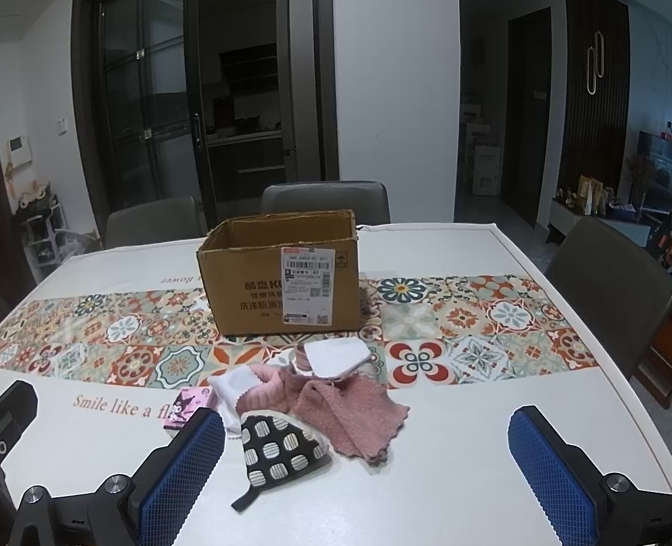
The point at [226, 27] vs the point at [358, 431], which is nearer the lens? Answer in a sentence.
The nearer to the camera, of the point at [226, 27] and the point at [358, 431], is the point at [358, 431].
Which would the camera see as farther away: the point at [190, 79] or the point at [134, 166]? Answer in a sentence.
Looking at the point at [190, 79] and the point at [134, 166], the one further back is the point at [134, 166].
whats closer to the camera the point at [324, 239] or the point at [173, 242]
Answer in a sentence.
Of the point at [324, 239] and the point at [173, 242], the one in front from the camera's view is the point at [324, 239].
